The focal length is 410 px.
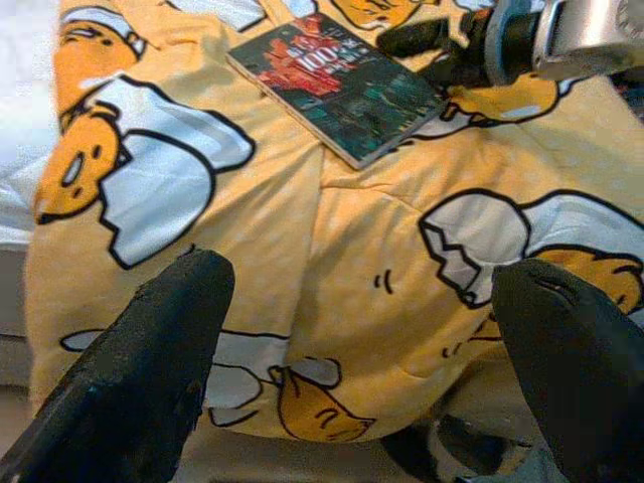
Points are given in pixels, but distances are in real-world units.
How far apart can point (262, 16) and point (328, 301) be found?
35.6 cm

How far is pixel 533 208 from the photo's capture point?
1.292 ft

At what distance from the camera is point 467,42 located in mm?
372

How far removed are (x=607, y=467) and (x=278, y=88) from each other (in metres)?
0.419

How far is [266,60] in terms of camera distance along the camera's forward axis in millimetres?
445

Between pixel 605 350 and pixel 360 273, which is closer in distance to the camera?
pixel 605 350

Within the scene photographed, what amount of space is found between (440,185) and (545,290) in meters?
0.328

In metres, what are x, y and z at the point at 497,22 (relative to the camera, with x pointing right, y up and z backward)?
(0.144, 0.183, -0.341)

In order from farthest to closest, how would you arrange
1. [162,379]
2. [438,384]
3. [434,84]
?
[438,384] → [434,84] → [162,379]

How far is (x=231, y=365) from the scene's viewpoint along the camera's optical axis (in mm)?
465

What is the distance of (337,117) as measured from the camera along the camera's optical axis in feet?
1.359

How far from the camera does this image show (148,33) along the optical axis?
46.8 cm

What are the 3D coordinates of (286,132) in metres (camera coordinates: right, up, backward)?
(-0.038, 0.106, -0.400)

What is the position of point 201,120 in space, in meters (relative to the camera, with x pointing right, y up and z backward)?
(-0.113, 0.112, -0.378)

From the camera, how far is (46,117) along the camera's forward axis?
41.2 centimetres

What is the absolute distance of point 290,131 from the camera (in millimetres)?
402

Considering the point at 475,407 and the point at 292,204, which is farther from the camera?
the point at 475,407

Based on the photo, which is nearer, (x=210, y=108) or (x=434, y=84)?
(x=210, y=108)

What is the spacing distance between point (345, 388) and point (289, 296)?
19.4 centimetres

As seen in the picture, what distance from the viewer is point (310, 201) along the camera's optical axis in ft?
1.264

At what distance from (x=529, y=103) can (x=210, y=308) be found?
483 millimetres

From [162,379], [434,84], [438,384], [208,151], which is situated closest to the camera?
[162,379]

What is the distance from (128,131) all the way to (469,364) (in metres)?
0.451
